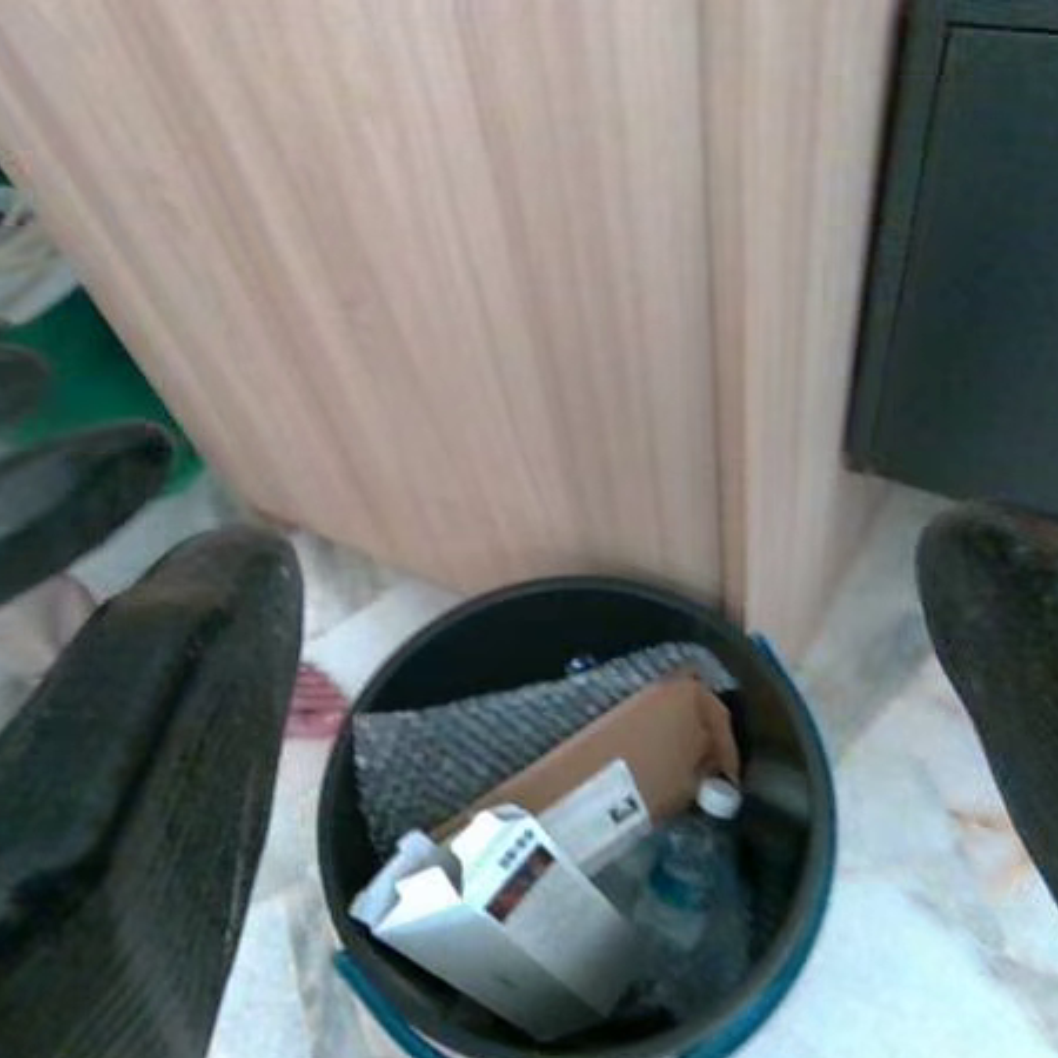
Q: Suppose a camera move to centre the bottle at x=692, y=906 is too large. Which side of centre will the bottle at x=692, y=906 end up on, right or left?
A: left
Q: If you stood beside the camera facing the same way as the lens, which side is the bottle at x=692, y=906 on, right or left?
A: right
